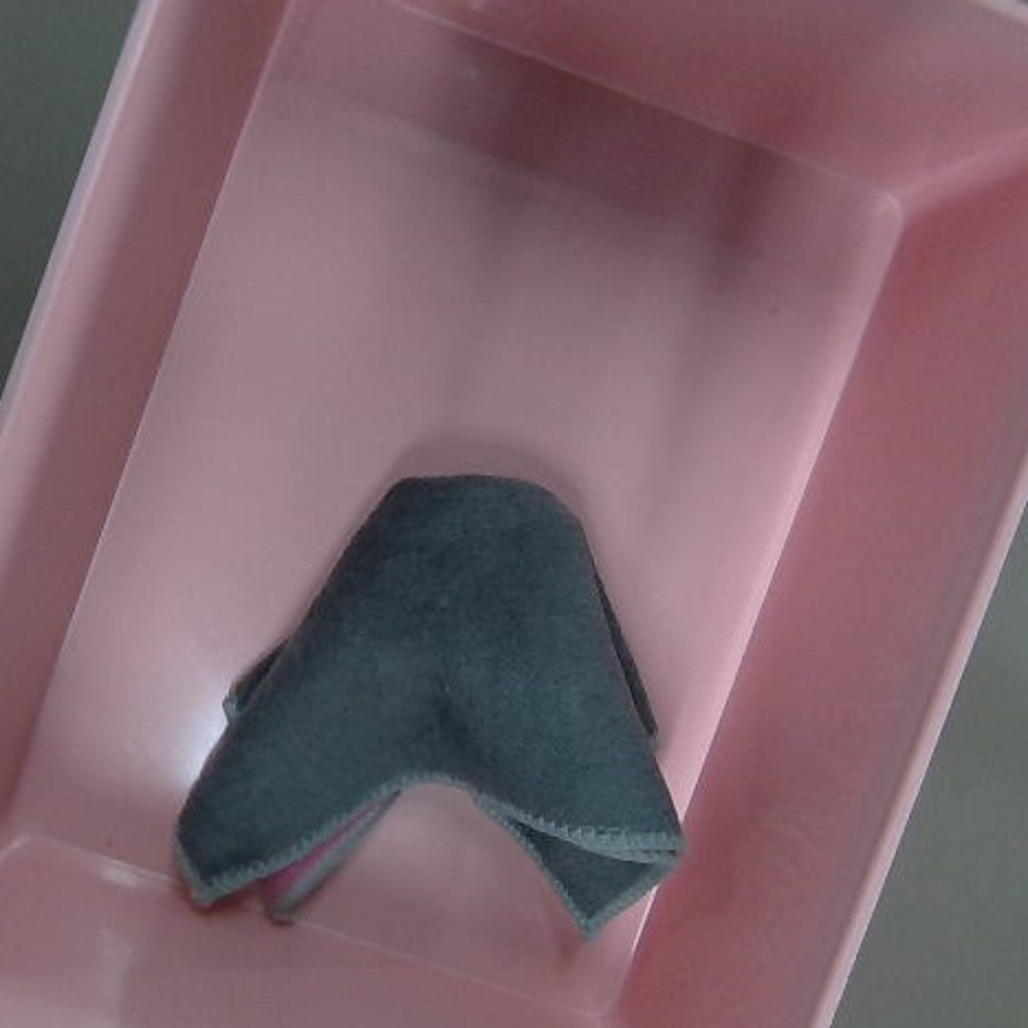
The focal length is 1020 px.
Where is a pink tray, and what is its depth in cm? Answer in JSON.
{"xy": [727, 269], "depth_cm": 34.6}
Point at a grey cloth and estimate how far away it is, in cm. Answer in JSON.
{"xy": [456, 654], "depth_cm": 29.5}
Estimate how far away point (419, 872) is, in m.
0.35
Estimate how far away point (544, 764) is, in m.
0.29
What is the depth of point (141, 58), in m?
0.24
